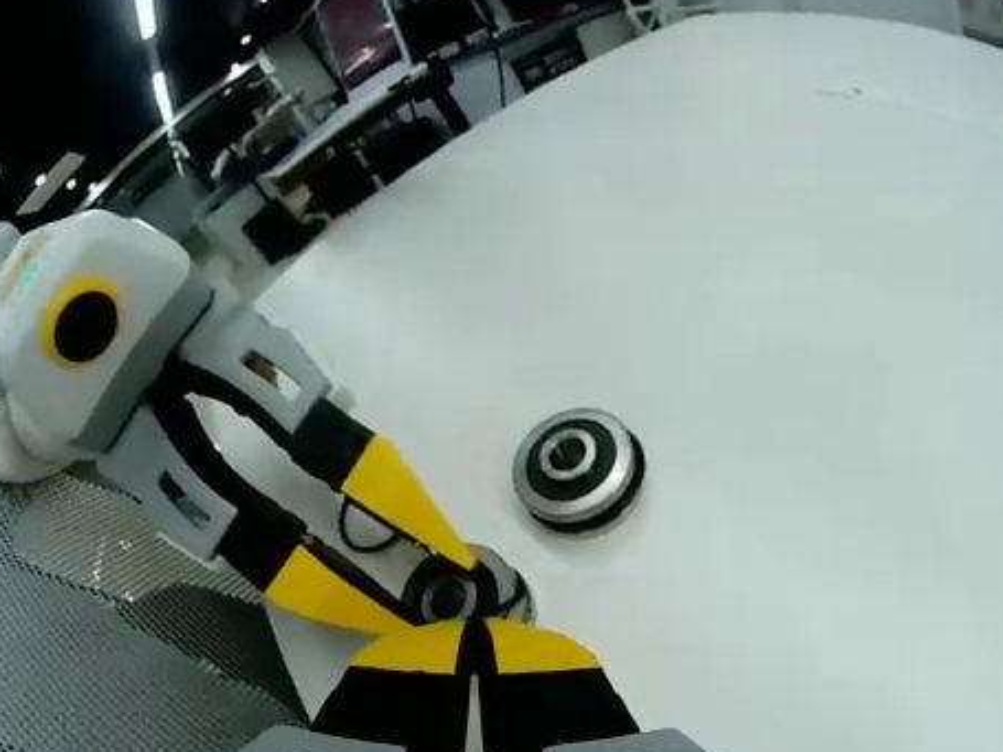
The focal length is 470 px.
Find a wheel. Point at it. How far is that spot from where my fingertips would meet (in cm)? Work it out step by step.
Where the fingertips would meet: pixel (489, 600), depth ≈ 12.5 cm
Wheel: pixel (576, 466), depth ≈ 14.4 cm
Forward = object depth − fingertip depth = 14.4 − 12.5 = 1.9 cm
Right of the fingertips ≈ 2.8 cm
Down from the fingertips ≈ -3.7 cm
Distance = √(forward² + right² + down²) = √(1.9² + 2.8² + (-3.7)²) = 5.0 cm
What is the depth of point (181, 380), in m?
0.149
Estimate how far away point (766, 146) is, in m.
0.248
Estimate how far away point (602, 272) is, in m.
0.234
